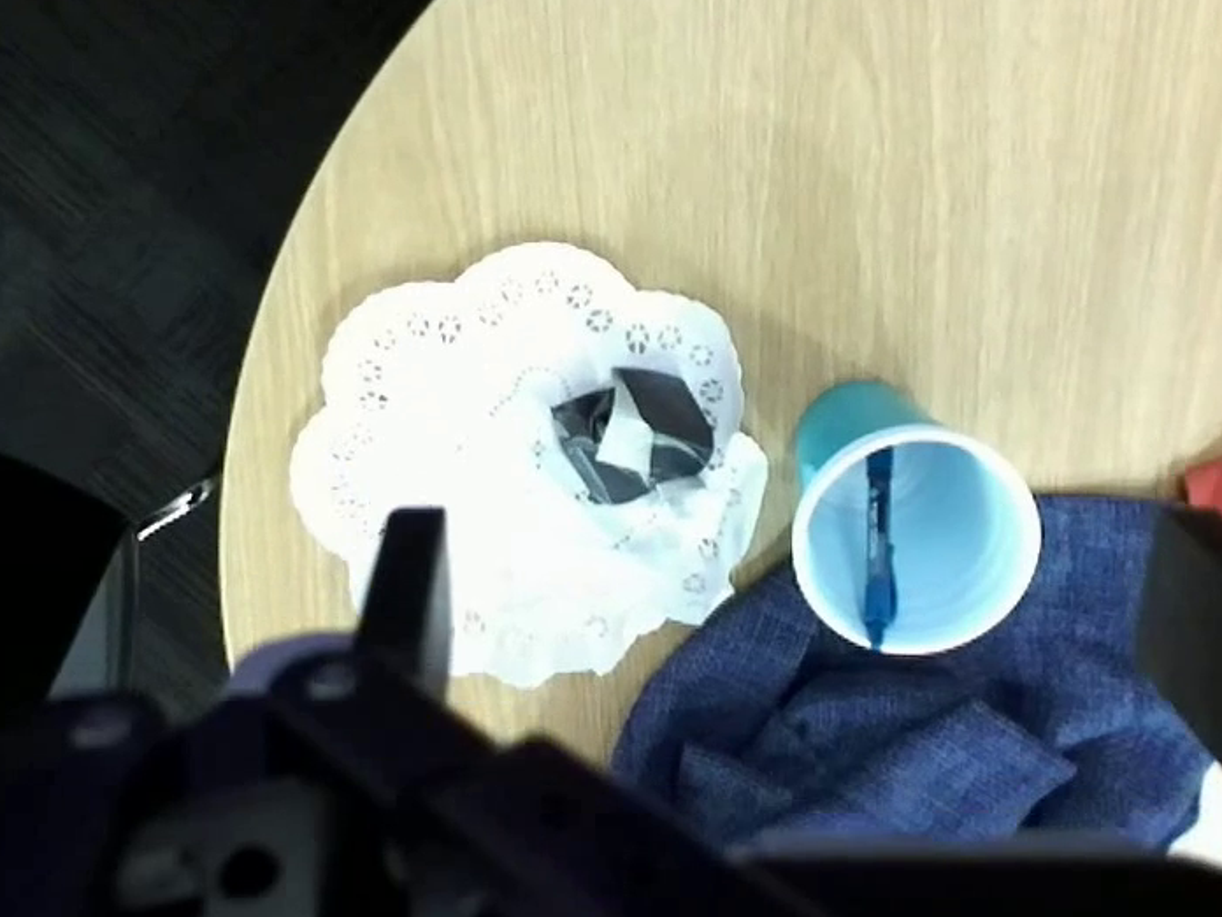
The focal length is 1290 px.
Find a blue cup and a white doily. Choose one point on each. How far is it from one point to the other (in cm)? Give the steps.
Blue cup: at (964, 508), depth ≈ 55.6 cm
White doily: at (457, 359), depth ≈ 60.8 cm
Offset across the image ≈ 23.2 cm
Depth offset = 60.8 − 55.6 = 5.2 cm
Distance = √(offset across the image² + depth offset²) = √(23.2² + 5.2²) = 23.8 cm
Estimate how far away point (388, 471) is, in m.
0.626
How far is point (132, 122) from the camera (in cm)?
131.0
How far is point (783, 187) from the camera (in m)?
0.588
